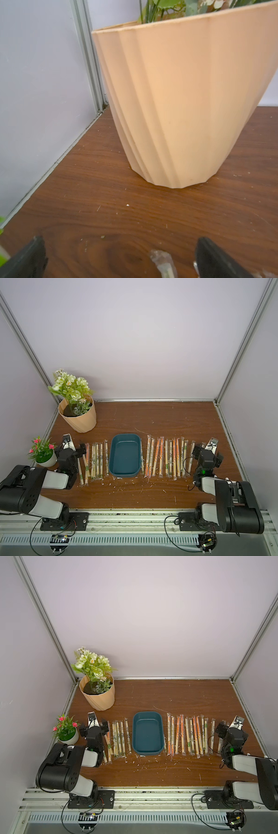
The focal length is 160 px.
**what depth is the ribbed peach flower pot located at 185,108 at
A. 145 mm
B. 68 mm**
A.

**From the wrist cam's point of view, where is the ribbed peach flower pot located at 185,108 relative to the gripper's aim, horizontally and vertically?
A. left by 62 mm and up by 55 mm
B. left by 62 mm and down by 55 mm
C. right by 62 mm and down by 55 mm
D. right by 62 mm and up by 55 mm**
D.

